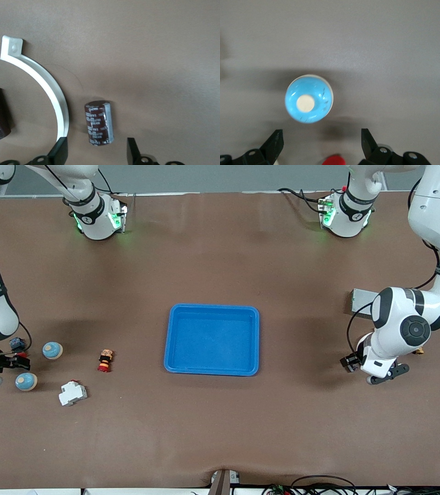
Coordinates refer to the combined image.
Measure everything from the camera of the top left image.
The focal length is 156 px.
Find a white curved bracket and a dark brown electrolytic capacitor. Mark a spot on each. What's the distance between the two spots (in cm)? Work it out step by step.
White curved bracket: at (53, 94), depth ~ 16.9 cm
Dark brown electrolytic capacitor: at (99, 123), depth ~ 17.0 cm
Gap in the image plane ~ 5.9 cm
Depth gap = 17.0 - 16.9 = 0.1 cm
Straight-line distance = sqrt(gap in the image plane**2 + depth gap**2) = sqrt(5.9**2 + 0.1**2) = 5.9 cm
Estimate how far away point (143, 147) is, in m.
0.203
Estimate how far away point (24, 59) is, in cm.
17.6
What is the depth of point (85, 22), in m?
0.175
